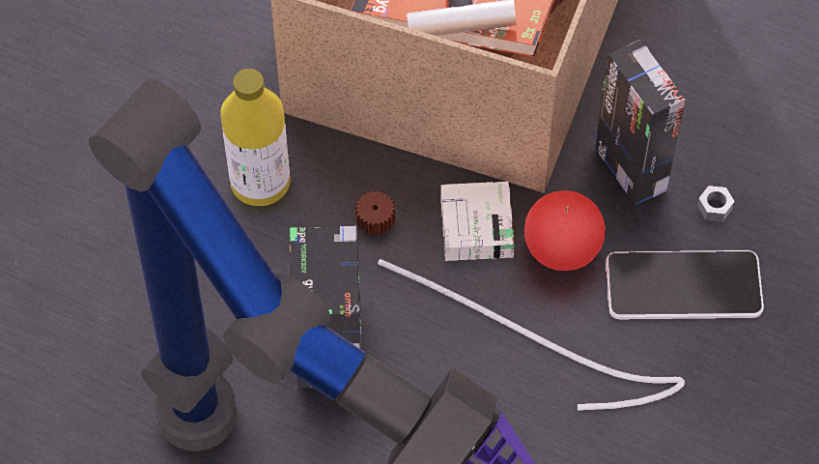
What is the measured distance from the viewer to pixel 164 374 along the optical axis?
2004 mm

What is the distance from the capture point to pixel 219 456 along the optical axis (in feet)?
6.948

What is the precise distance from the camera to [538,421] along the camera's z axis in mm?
2136

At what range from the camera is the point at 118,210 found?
88.93 inches

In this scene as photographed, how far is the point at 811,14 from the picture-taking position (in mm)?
2383

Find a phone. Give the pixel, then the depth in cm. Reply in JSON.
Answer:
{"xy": [684, 284], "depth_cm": 220.4}

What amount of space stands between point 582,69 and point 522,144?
12.5cm

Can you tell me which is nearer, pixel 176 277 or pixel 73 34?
pixel 176 277

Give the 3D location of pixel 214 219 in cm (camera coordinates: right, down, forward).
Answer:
(-15.3, -0.9, 167.5)

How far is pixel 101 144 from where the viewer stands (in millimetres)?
1655

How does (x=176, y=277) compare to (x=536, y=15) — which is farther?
(x=536, y=15)

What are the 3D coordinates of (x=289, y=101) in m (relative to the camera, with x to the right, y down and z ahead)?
(-0.129, -0.140, 2.295)

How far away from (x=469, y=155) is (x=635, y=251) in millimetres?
203

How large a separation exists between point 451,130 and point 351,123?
122mm

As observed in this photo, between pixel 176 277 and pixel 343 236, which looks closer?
pixel 176 277

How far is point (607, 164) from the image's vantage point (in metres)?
2.284

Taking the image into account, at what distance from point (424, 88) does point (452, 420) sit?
22.42 inches

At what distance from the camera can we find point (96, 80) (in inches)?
92.15
